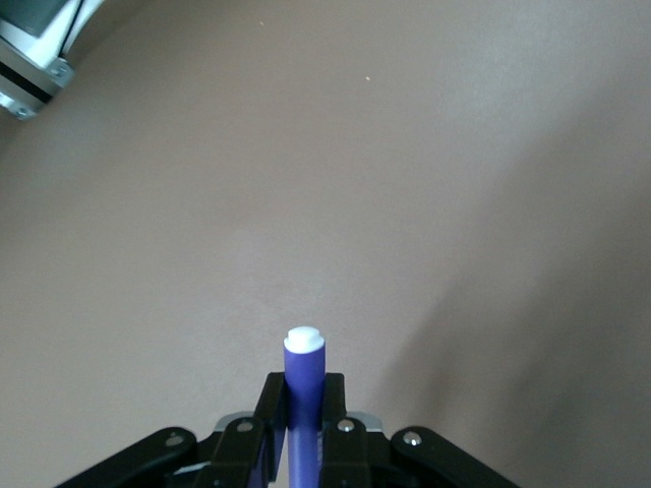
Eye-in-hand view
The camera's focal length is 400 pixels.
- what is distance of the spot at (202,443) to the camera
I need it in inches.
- Depth: 4.7 in.
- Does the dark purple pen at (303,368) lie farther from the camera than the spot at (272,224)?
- no
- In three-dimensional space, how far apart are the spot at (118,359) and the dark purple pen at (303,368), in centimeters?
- Looks like 28.0 cm.
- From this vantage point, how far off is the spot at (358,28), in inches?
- Around 15.1 in.
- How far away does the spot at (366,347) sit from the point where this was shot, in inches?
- That's 12.7 in.
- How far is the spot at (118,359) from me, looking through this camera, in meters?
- Roughly 0.350 m from the viewpoint.
